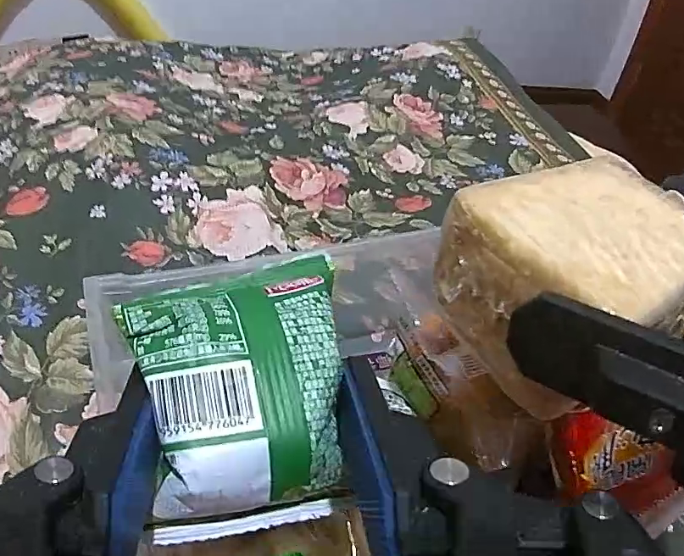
[request] What's the camera depth reading for the surface at (188, 372)? Answer in a sentence.
[reply] The camera is 10.0 cm from the surface at (188, 372).
[request] Find the green snack bag. Give the pixel, then the depth in cm.
[reply] (240, 379), 10.2 cm
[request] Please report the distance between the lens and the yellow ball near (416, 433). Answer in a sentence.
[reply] I can't see the yellow ball here.
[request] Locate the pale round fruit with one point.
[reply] I can't see the pale round fruit here.
[request] Depth of the surface at (468, 41) from the viewer? Tell me briefly.
[reply] 57.4 cm.
